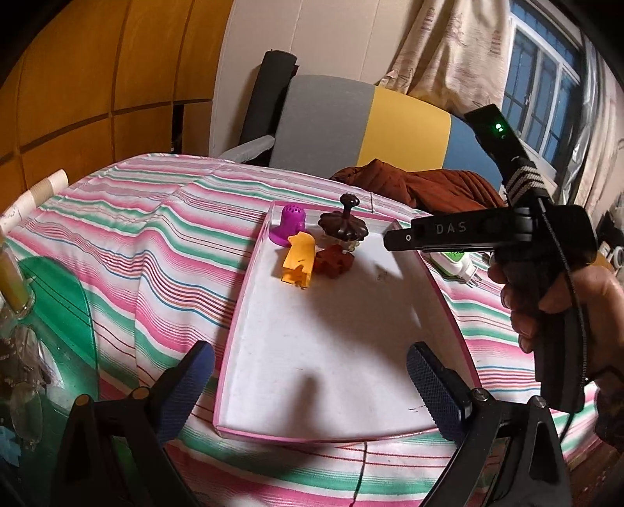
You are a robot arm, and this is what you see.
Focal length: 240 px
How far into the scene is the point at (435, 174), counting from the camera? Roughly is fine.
686 mm

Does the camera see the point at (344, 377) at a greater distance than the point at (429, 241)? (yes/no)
Yes

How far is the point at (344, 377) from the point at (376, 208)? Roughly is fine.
358 mm

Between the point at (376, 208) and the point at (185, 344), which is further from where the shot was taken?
The point at (376, 208)

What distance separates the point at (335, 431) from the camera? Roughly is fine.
135 mm

